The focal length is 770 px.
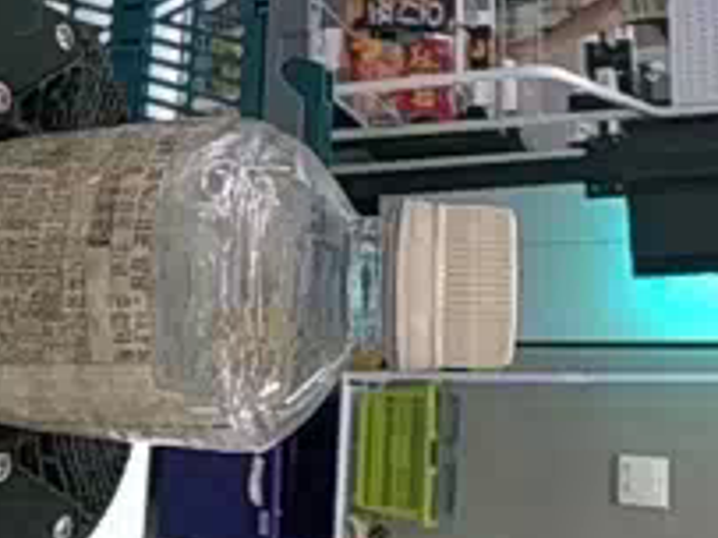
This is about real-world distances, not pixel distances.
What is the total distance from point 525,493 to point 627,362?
17.79 inches

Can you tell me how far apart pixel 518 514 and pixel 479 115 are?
1.12 m

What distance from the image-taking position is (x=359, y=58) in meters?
1.55

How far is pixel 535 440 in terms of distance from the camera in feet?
6.79

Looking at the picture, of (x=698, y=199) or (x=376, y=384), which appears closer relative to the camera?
(x=698, y=199)

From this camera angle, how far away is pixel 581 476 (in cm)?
200.6

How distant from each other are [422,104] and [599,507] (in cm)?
115.8

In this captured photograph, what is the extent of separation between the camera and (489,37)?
4.482ft

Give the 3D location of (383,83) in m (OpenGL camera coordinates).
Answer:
(0.045, 0.323, -1.340)

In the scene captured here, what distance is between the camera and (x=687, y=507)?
1891mm

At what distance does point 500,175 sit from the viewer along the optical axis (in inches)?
56.15

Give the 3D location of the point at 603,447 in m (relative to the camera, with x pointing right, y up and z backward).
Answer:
(0.650, -0.474, -1.996)

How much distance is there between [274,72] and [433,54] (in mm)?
1169

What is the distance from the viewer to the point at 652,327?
2009 millimetres

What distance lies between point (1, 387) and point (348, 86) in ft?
4.21

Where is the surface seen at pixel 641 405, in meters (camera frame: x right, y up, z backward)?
(0.747, -0.359, -1.976)

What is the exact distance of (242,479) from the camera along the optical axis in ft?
5.82

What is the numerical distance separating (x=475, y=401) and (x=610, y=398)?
1.216ft

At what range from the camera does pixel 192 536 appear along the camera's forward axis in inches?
70.65
